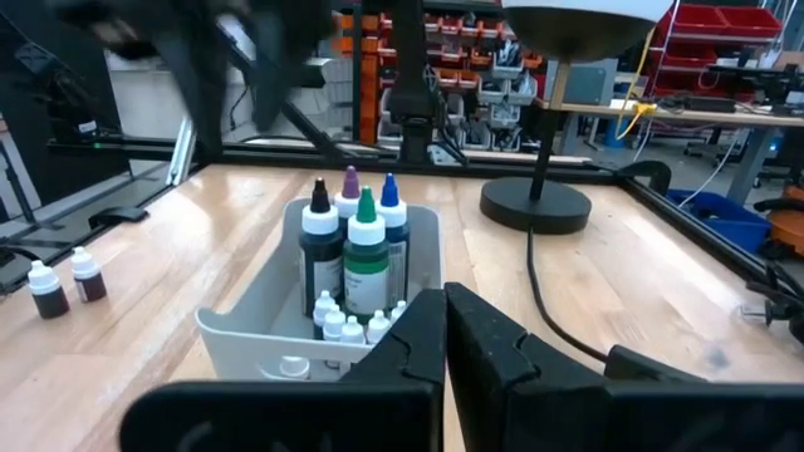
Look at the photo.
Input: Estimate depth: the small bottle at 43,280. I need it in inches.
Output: 12.5 inches or so.
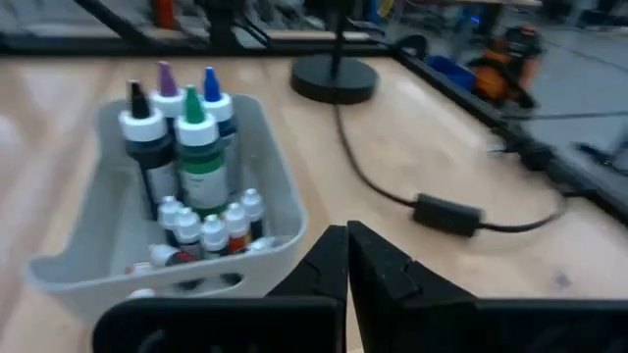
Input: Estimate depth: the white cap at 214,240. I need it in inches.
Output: 8.8 inches or so.
